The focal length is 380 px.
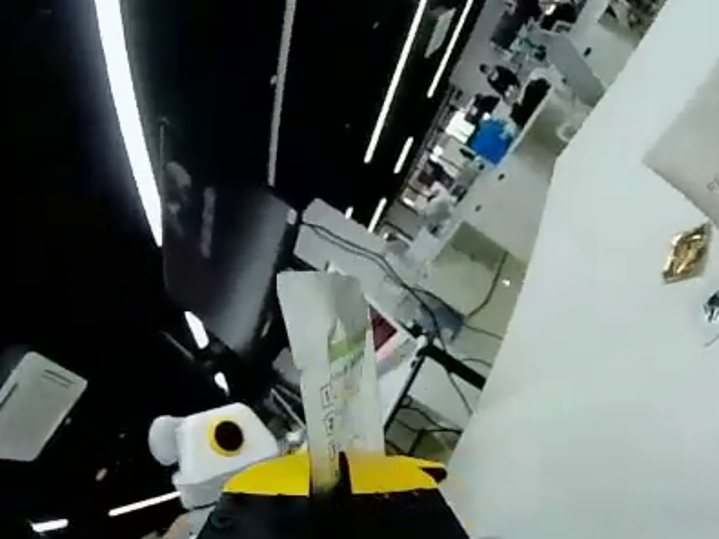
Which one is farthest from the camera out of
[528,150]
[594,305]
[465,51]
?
[465,51]

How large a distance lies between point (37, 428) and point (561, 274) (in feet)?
10.89

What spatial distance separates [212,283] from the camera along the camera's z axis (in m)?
0.89

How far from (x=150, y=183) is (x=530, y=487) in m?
2.44

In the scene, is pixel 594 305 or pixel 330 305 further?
pixel 594 305

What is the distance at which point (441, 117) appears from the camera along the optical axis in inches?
211.27

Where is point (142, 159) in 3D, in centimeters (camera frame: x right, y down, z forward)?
(-125.8, -66.4, 194.8)

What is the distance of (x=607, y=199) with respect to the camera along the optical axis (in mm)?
566

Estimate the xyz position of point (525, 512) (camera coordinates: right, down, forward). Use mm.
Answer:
(173, 241, 307)

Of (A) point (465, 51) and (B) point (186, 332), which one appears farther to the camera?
(A) point (465, 51)

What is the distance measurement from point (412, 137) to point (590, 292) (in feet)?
18.21

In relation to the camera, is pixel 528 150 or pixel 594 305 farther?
pixel 528 150

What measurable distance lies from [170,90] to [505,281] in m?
3.32

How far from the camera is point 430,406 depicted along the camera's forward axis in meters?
2.07

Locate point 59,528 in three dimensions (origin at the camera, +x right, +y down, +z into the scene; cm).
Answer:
(-387.8, 341.3, 300.8)

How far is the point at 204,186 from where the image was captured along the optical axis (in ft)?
2.29

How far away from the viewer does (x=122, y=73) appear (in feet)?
4.74

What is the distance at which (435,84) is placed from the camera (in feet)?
17.30

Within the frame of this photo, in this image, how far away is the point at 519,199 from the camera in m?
2.62

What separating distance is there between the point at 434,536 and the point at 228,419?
21.3 centimetres

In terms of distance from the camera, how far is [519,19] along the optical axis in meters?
3.96

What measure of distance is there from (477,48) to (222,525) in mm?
5998

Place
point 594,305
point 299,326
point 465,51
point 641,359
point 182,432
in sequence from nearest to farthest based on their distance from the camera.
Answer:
1. point 299,326
2. point 182,432
3. point 641,359
4. point 594,305
5. point 465,51
